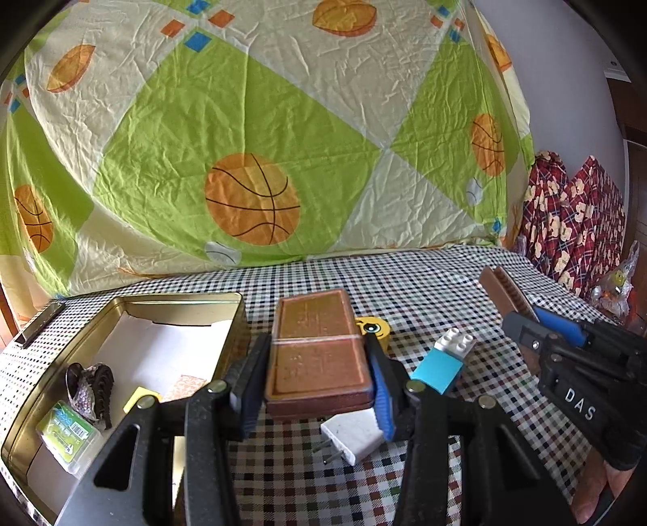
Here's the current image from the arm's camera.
Depth of the spot at pixel (259, 276) from the viewer?

420 mm.

From the spot at pixel (259, 276), how far is the spot at pixel (311, 267)?

96 mm.

In this picture, how far from the camera is the spot at pixel (424, 293)?

348 mm.

Is the spot at pixel (310, 173) or the spot at pixel (430, 311) the nearer one?

The spot at pixel (430, 311).

